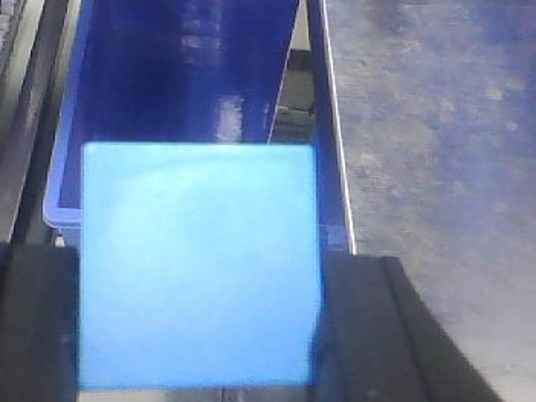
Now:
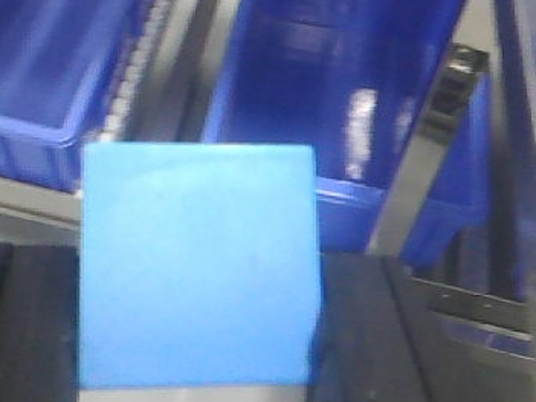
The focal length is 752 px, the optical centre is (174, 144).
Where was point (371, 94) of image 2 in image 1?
[234, 101]
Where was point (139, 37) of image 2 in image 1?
out of view
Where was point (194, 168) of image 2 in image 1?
moved
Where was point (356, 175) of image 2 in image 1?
hidden
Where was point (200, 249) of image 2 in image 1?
moved
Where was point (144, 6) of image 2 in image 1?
out of view
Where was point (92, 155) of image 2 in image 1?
moved
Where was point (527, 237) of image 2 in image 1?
hidden
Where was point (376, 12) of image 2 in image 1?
[229, 14]
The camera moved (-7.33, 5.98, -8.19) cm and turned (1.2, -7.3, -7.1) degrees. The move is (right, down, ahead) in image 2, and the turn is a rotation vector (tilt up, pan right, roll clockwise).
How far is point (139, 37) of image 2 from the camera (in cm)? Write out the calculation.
In image 1: out of view, so can't triangulate
Estimated depth ≈ 123.1 cm
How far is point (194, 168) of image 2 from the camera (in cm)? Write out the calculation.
In image 1: it moved, so can't triangulate
Estimated depth ≈ 11.7 cm
